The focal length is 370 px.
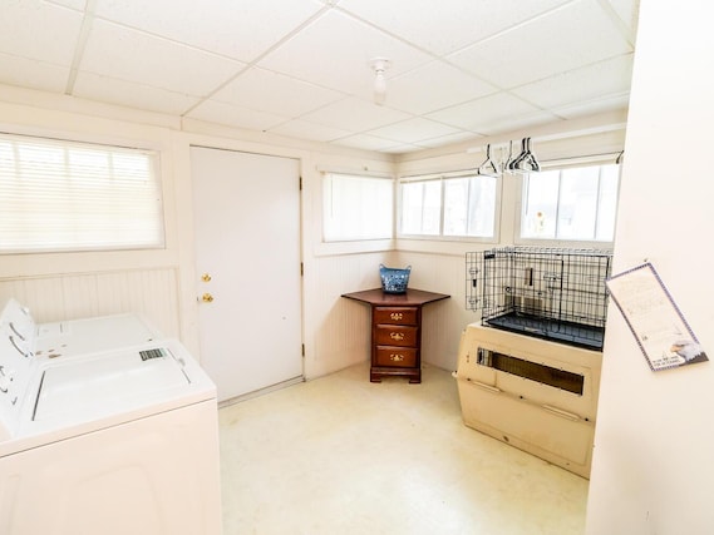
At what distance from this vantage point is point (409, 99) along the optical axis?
214cm

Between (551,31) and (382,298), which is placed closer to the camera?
(551,31)

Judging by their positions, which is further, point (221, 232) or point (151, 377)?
point (221, 232)

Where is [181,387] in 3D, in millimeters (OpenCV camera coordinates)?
(-665, 456, 1408)

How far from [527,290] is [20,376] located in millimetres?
3028

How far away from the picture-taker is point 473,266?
3330 mm

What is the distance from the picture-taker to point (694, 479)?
685 millimetres

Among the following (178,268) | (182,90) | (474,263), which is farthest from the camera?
(474,263)

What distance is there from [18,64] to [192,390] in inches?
67.3

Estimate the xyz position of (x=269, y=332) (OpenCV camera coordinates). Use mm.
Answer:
(-761, 567, 3222)

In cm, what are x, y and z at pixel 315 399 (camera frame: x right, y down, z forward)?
(-35, 112, 315)

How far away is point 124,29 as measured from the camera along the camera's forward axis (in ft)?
4.58

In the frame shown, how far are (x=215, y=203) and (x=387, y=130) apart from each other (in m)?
1.43

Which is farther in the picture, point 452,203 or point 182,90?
point 452,203

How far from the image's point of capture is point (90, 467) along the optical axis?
1214 millimetres

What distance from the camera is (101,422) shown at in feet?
3.99

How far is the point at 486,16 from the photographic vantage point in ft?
4.25

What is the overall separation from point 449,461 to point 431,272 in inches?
73.4

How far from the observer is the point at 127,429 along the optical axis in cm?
126

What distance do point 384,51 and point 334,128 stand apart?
1.30 meters

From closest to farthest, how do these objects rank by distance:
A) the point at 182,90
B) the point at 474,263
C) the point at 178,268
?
the point at 182,90 → the point at 178,268 → the point at 474,263

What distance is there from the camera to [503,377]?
95.0 inches

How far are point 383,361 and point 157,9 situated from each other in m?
2.95
